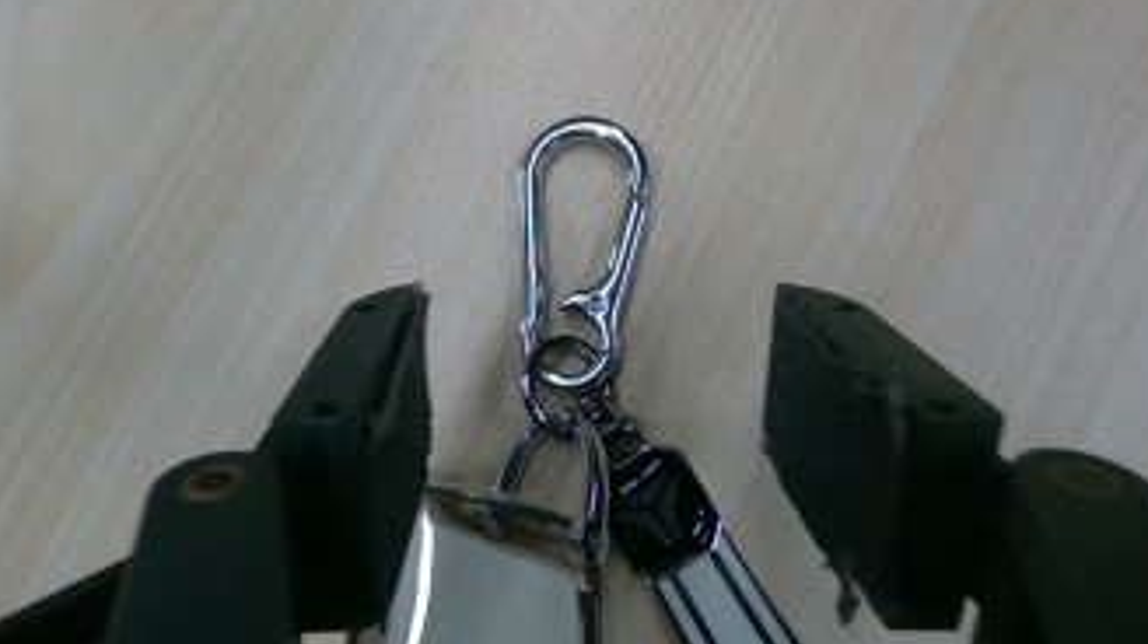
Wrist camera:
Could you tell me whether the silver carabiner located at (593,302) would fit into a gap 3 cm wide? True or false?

True

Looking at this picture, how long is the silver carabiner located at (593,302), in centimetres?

close to 4.5 cm

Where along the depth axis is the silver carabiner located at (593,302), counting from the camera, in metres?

Close to 0.126 m.

